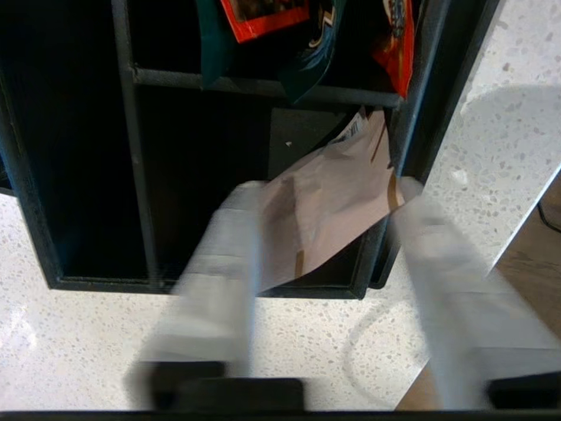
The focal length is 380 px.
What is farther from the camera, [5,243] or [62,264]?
[5,243]

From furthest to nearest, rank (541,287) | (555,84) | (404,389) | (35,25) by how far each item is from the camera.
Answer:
(541,287) → (404,389) → (555,84) → (35,25)

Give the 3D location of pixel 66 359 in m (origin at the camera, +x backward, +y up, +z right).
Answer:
(-0.351, -0.135, -0.194)

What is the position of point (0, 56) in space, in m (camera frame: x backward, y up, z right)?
(-0.108, 0.042, -0.077)

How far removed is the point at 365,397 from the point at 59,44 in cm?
29.3

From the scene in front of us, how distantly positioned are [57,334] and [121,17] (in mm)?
322

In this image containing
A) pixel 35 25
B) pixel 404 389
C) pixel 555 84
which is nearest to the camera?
pixel 35 25

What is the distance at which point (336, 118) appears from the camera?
174 millimetres

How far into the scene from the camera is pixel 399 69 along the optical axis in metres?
0.10

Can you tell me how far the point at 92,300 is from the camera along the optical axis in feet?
0.99

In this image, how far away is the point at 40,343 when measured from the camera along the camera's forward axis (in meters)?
0.35

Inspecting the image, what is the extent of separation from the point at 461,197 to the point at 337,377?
169 mm

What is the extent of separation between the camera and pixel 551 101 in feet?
0.52

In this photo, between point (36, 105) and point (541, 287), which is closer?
point (36, 105)

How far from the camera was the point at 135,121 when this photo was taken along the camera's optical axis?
0.12m

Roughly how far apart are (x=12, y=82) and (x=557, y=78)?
0.20 metres

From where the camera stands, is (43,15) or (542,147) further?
(542,147)

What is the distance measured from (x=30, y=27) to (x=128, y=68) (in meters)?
0.04

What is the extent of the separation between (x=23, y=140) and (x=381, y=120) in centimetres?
11.0

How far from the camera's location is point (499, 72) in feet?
0.52

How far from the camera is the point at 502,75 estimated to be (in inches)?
6.25

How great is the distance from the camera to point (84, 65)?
5.53 inches

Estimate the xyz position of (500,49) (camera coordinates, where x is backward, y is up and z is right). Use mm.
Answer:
(-154, 66, 90)
